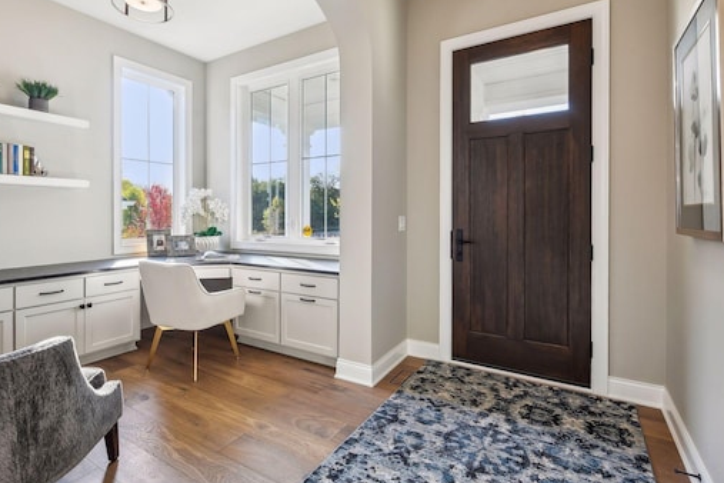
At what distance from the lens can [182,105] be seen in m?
4.16

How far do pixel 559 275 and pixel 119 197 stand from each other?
3749mm

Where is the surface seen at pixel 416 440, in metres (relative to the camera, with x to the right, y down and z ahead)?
(0.27, 1.01, 2.10)

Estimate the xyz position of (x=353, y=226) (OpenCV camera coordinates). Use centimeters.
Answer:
(-7, -11, 277)

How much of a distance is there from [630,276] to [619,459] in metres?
1.08

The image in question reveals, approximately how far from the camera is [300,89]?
12.6 ft

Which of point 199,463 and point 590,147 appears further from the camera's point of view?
point 590,147

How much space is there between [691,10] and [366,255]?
2029 millimetres

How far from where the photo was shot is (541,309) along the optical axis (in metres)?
2.81

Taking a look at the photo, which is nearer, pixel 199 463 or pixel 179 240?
pixel 199 463

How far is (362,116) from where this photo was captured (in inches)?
106

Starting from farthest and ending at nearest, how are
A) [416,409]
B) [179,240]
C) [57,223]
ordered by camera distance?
[179,240] > [57,223] > [416,409]

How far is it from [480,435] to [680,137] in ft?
5.75

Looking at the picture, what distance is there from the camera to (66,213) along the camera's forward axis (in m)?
3.17

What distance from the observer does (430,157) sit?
312cm

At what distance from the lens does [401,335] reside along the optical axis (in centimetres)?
325

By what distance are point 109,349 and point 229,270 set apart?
3.69ft

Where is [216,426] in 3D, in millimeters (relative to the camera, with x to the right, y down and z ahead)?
(-812, 1015, 2166)

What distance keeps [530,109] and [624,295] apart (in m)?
1.34

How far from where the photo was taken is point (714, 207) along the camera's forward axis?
1.50m

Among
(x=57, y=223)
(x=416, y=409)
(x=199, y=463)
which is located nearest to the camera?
(x=199, y=463)

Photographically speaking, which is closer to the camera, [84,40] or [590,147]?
[590,147]

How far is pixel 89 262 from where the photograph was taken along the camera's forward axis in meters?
3.33
